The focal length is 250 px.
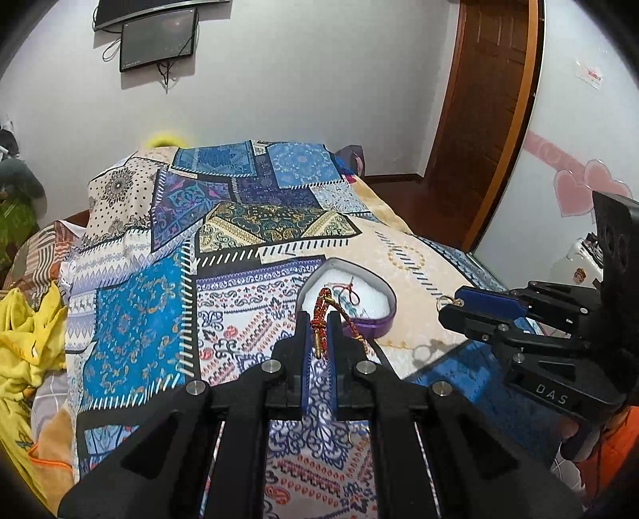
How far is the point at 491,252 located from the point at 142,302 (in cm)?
138.8

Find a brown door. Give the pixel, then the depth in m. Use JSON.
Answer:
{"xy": [487, 100], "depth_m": 1.195}

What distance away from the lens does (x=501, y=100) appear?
1091mm

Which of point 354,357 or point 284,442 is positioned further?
point 284,442

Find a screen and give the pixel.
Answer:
(159,38)

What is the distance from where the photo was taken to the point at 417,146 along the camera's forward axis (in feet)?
6.223

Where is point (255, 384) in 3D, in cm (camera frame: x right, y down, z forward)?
(-2.1, 4.1, 7.0)

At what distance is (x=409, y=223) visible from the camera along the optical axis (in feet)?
5.449

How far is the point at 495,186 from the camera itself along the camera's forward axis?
924 mm

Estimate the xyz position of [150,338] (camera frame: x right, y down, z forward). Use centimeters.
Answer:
(-17.5, 8.3, 19.8)

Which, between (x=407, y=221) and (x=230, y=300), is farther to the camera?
(x=407, y=221)

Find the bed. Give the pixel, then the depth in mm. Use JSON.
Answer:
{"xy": [248, 239], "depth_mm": 322}

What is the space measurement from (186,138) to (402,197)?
163.7cm

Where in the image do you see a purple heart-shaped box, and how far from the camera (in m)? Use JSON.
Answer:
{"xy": [383, 325], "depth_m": 0.226}

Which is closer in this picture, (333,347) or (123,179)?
(333,347)

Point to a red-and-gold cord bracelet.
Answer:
(319, 315)

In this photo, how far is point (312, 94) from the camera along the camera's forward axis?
4.078 feet

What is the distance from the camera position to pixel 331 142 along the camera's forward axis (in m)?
1.534

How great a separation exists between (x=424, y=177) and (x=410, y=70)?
3.284 feet

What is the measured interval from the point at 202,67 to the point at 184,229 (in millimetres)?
1101

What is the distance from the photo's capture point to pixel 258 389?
0.069 metres

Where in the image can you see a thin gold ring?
(443, 300)

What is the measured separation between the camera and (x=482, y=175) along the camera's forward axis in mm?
1448
